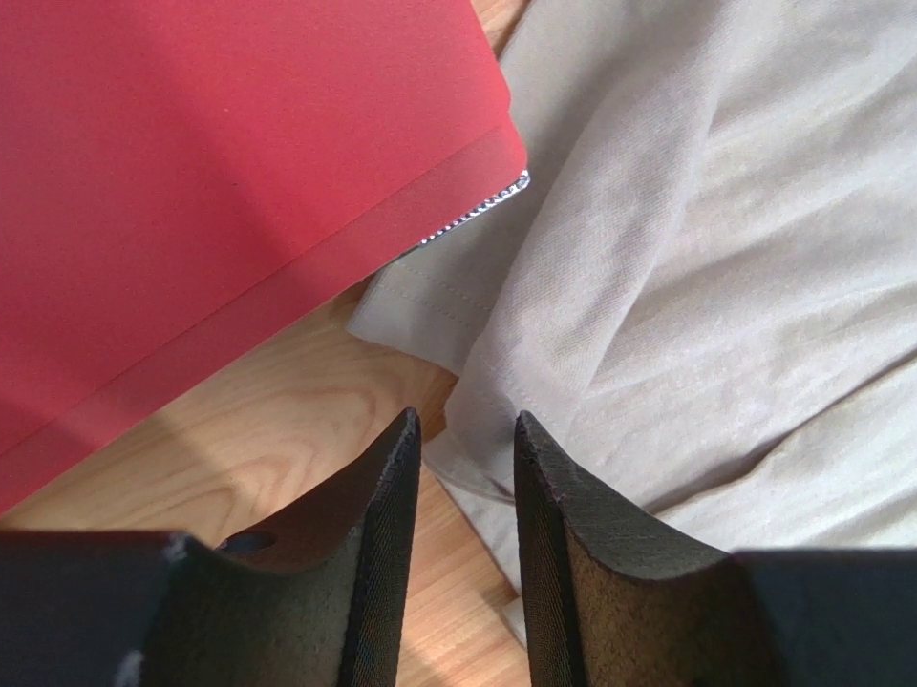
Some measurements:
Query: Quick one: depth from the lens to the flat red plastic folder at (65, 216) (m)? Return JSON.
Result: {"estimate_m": 0.103}
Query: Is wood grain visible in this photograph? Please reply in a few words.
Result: Yes, it is visible.
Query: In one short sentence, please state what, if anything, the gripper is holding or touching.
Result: The gripper's jaws are positioned around a fold of the grey fabric and appear to be touching it.
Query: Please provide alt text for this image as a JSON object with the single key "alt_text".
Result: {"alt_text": "Two dark gripper jaws at a fold of light grey fabric on a wood-grain surface, with a flat-sided red object at the upper left."}
